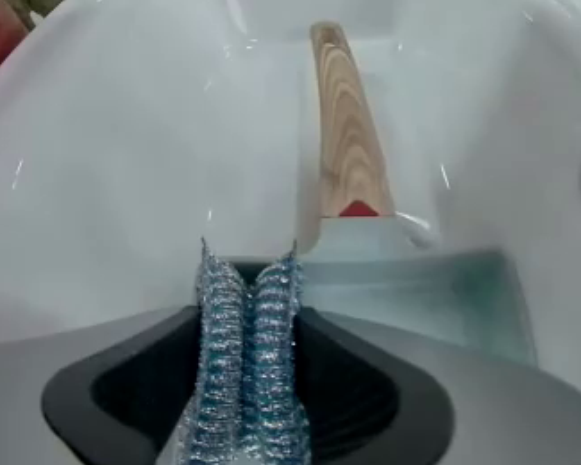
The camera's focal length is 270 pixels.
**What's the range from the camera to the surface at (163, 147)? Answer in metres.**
Close to 0.151 m.

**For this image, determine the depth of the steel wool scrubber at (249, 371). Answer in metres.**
Maybe 0.090 m.

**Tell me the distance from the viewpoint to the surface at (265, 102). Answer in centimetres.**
Close to 19.3 cm.

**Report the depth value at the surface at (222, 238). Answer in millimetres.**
It's roughly 164 mm from the lens.

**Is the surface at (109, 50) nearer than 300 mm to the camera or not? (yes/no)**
Yes.

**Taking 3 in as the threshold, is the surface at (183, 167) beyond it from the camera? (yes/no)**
Yes.

